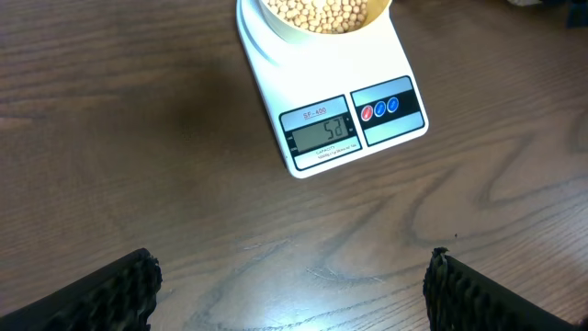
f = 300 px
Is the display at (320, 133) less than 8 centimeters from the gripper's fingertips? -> No.
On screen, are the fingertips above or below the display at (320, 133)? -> Below.
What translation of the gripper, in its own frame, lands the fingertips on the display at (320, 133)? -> Right by 2.2 centimeters, down by 2.3 centimeters, forward by 19.1 centimeters.
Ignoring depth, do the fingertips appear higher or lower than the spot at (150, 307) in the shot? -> Higher.
